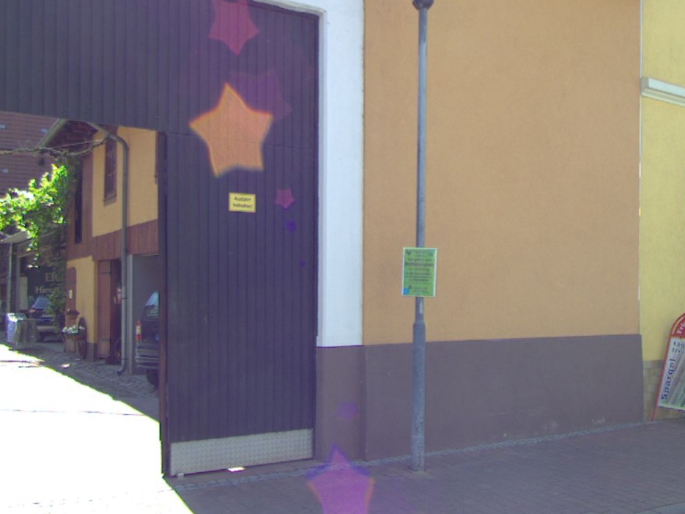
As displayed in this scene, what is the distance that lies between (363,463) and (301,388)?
970 millimetres

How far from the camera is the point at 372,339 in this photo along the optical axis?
6.85 metres

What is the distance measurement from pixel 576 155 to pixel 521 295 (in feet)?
6.03

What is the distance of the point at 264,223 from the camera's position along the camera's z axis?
6.42m

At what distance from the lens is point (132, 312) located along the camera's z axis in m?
14.0

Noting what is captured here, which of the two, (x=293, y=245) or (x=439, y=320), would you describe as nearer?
(x=293, y=245)

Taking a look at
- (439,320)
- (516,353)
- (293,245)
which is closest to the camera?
(293,245)

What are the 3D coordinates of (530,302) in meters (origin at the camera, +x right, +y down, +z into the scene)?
(2.11, 0.50, 8.20)

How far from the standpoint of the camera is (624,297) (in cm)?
921

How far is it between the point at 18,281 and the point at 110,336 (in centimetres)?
1428

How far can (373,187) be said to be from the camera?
273 inches

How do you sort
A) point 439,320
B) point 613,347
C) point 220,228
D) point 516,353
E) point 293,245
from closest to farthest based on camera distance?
point 220,228 → point 293,245 → point 439,320 → point 516,353 → point 613,347

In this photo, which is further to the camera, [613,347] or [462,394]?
[613,347]

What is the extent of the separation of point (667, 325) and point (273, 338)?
595cm

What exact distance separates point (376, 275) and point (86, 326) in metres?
12.5

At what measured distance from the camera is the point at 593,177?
8.96 meters

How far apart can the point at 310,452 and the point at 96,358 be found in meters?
11.8

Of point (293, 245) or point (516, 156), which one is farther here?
point (516, 156)

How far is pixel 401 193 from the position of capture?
23.5 feet

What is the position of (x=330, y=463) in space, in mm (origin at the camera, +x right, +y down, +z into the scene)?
(-123, 1831, 6551)

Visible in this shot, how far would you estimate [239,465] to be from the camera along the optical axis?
20.3ft

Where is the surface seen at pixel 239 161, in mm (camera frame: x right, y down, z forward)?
(-907, -798, 6348)

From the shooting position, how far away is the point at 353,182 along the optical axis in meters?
6.86
